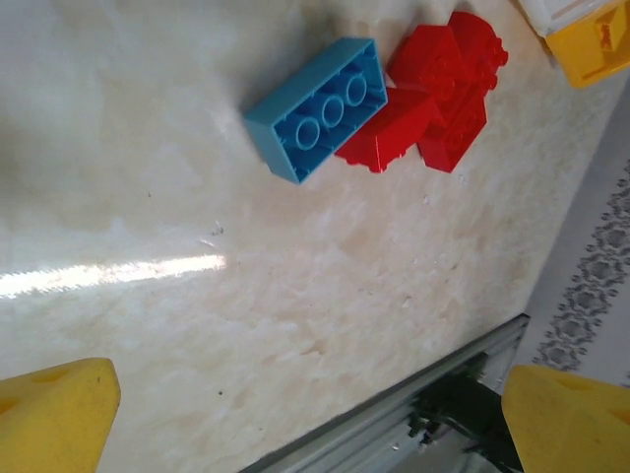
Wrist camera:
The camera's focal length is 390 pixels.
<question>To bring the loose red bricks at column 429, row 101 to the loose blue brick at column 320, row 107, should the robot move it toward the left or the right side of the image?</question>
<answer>left</answer>
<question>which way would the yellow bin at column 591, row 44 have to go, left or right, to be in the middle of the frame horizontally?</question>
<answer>left</answer>
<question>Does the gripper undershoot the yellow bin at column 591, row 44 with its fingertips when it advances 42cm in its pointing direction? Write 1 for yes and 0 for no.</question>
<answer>0</answer>
